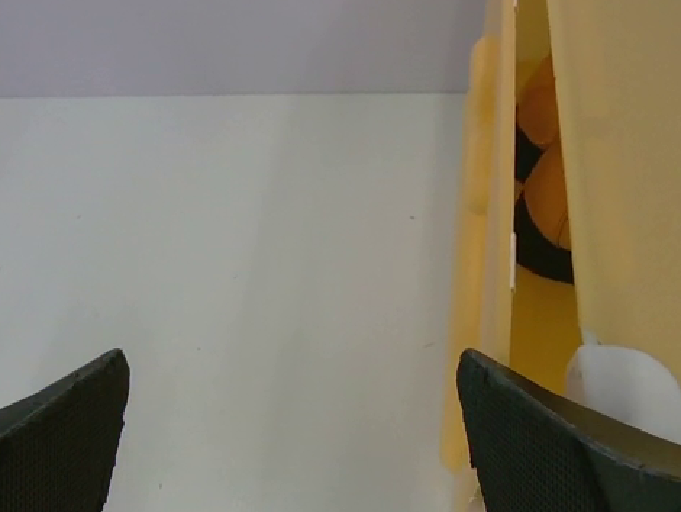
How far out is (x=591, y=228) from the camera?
0.172 m

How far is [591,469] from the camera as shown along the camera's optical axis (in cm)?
8.3

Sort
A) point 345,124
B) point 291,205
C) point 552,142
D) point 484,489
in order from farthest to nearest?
1. point 345,124
2. point 291,205
3. point 552,142
4. point 484,489

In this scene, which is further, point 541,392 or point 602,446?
point 541,392

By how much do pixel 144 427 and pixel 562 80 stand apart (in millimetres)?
483

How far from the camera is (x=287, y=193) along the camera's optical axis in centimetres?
65.4

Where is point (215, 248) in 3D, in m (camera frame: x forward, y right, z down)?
(0.630, -0.141, -0.008)

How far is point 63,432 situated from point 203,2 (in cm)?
63.6

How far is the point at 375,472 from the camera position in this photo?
1.588ft

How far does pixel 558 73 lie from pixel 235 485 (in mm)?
430

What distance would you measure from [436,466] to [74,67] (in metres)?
0.687

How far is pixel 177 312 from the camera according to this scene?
595 mm

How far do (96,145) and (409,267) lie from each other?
0.460m

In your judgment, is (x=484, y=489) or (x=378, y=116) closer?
(x=484, y=489)

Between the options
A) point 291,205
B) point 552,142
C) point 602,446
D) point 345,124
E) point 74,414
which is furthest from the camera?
point 345,124

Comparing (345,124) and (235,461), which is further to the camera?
(345,124)

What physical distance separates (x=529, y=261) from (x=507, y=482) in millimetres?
279

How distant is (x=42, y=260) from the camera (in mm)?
661

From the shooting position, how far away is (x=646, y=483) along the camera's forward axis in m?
0.070

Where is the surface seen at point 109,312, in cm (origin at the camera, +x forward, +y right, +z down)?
(60.8, -25.7, 6.3)

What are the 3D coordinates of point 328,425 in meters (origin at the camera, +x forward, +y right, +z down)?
(0.510, -0.012, 0.155)

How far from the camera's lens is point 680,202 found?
17.3 cm

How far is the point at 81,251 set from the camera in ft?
2.158
